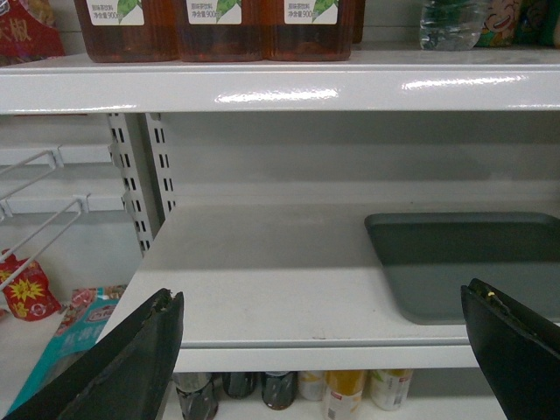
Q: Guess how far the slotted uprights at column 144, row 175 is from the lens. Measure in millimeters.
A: 674mm
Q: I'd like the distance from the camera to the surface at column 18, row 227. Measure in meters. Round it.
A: 0.68m
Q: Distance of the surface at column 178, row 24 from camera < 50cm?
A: yes
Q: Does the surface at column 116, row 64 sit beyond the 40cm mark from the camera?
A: no
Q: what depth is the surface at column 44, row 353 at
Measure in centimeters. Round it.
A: 65cm
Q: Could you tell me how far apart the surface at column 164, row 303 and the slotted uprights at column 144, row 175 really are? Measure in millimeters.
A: 638mm
